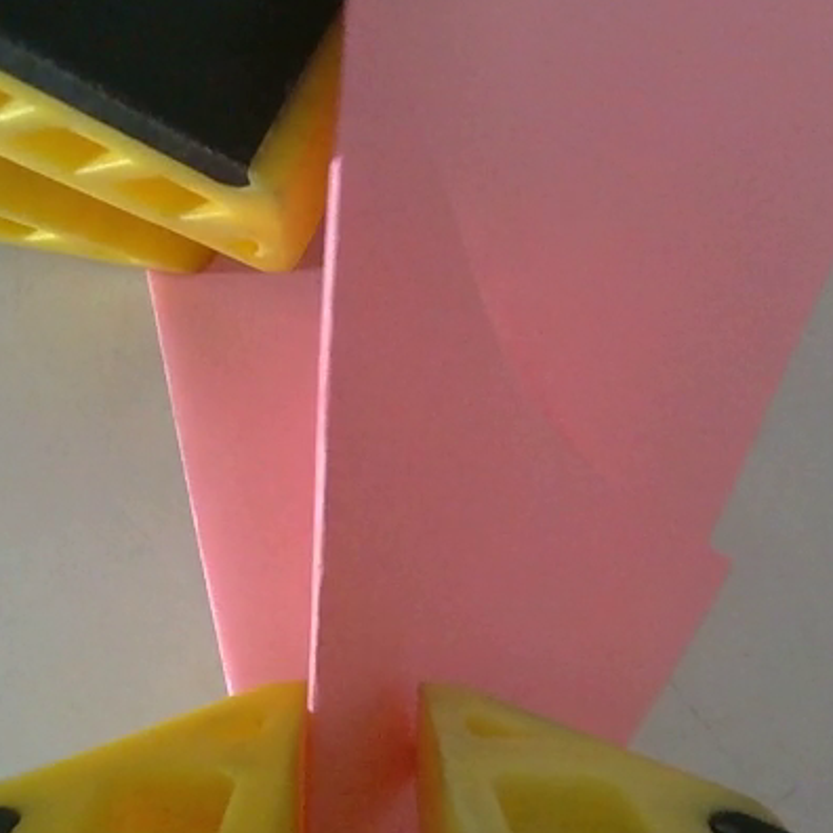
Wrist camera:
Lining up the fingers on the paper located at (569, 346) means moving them 2.9 centimetres to the right and 2.9 centimetres up.
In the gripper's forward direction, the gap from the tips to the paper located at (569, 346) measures 4.3 centimetres.
